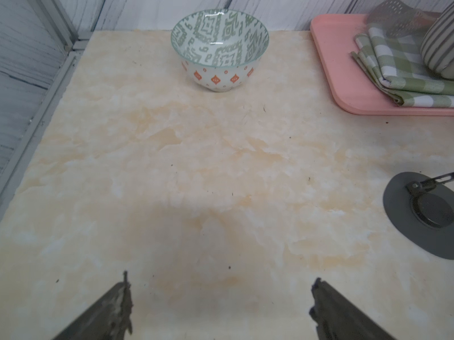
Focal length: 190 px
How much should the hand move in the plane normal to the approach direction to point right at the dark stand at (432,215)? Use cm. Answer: right: 22.0, then down: 2.8
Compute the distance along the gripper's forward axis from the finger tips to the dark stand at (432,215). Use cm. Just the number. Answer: 9.5
